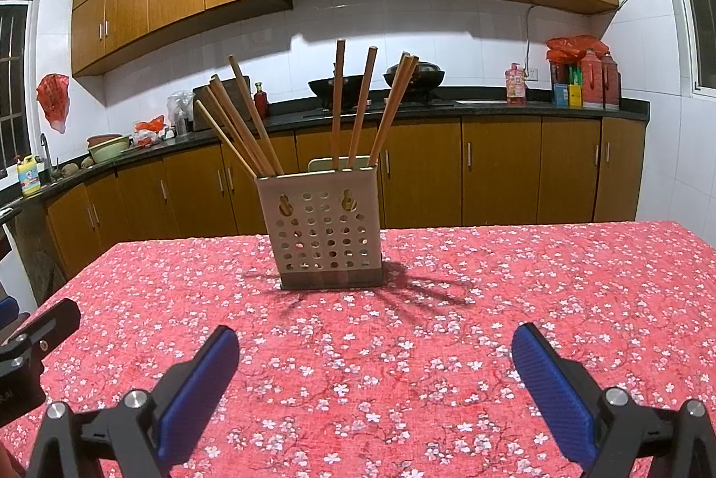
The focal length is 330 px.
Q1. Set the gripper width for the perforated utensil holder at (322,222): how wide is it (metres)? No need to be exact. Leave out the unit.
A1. 0.13

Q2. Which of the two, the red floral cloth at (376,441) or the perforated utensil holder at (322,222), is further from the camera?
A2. perforated utensil holder

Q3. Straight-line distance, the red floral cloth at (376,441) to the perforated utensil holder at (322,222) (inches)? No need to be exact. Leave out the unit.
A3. 9

